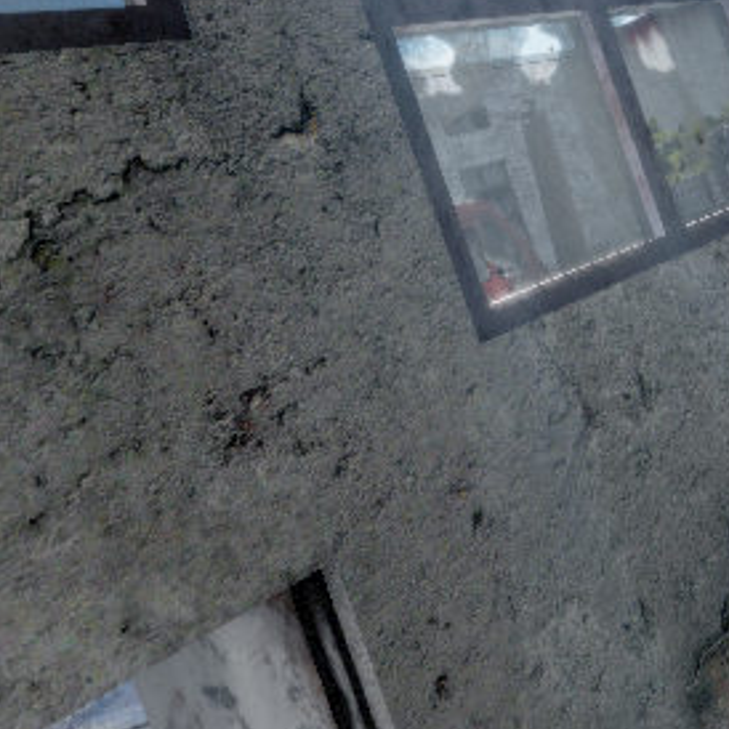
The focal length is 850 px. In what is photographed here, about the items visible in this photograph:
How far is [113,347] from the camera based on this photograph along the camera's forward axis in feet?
7.36

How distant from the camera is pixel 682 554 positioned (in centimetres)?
336

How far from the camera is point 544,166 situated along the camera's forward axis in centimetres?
1153

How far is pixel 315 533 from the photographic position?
2493 mm

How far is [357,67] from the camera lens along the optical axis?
2.80 metres

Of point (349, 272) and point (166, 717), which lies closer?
point (349, 272)

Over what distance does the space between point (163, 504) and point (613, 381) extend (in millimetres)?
1819

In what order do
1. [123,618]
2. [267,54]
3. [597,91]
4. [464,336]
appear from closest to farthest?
[123,618], [267,54], [464,336], [597,91]

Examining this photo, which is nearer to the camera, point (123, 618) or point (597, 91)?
point (123, 618)

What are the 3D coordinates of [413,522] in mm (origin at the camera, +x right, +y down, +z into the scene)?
(159, 475, 2682)

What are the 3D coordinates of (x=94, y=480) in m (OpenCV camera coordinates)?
(-0.66, 0.27, 2.18)

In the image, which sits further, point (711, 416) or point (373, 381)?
point (711, 416)

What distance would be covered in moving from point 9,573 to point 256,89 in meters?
1.49

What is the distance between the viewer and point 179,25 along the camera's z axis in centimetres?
250

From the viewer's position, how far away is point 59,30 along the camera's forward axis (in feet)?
7.56

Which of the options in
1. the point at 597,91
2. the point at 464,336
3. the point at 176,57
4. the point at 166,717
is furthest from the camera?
the point at 597,91

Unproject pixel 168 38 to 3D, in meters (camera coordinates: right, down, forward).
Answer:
(-0.57, -0.97, 2.48)

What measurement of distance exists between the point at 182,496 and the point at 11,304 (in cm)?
64

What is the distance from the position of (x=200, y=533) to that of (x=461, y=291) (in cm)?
119

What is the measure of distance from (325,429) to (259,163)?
820mm

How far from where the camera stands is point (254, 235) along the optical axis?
2.50 metres

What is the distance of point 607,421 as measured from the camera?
323cm

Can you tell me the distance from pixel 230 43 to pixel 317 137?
1.26 feet
